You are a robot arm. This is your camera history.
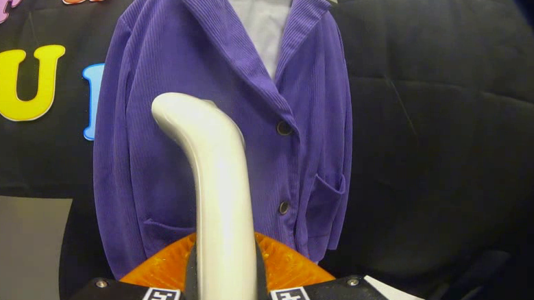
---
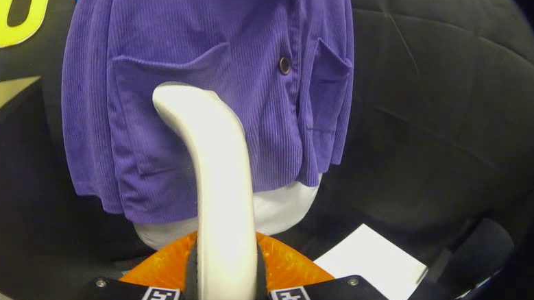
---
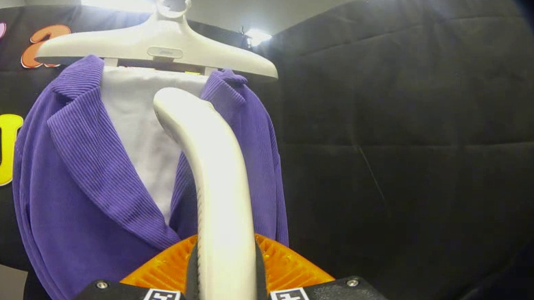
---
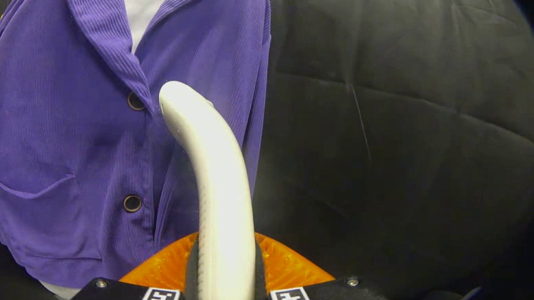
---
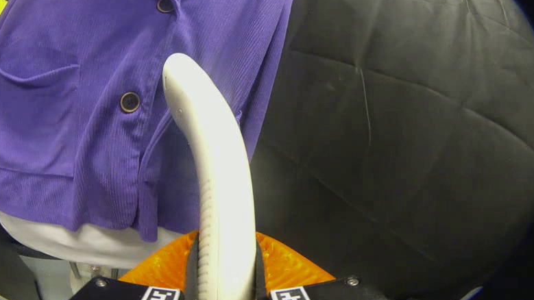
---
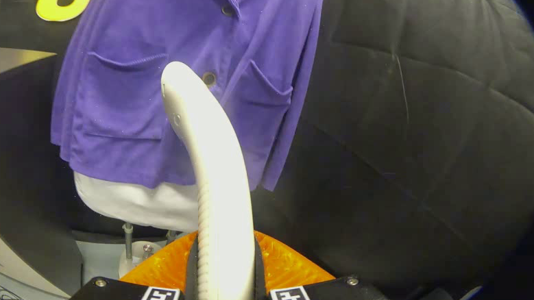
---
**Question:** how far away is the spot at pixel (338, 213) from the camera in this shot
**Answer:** That's 689 millimeters.

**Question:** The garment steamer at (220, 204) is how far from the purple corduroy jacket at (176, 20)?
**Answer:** The distance is about 294 millimeters.

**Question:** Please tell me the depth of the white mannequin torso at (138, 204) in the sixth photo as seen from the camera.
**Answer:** Its depth is about 359 millimeters.

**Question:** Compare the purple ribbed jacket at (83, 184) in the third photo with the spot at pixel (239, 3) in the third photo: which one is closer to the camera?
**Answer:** The purple ribbed jacket at (83, 184) in the third photo is nearer the lens.

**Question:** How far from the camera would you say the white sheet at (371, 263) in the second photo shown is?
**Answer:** Somewhere near 619 millimeters.

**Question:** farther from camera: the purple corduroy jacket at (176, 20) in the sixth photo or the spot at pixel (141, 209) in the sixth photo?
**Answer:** Probably the spot at pixel (141, 209) in the sixth photo.

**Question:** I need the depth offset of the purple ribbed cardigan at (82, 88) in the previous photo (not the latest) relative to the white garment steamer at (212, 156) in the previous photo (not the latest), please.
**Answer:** 38 millimeters.

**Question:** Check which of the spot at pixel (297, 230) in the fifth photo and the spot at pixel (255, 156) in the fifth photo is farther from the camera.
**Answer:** The spot at pixel (255, 156) in the fifth photo, it's more distant.

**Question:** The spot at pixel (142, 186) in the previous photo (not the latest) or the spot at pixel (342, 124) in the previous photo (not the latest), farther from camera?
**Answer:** The spot at pixel (342, 124) in the previous photo (not the latest), I'd say.

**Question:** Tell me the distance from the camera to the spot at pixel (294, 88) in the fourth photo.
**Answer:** 746 millimeters, roughly.

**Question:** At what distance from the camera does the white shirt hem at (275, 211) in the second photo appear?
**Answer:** 367 millimeters, roughly.

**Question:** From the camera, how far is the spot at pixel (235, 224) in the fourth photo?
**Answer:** About 107 millimeters from the camera.

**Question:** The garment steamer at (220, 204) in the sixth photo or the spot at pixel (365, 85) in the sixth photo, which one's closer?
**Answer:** The garment steamer at (220, 204) in the sixth photo sits closer.

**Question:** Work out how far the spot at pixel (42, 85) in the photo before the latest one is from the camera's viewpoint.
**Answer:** It's 126 millimeters away.

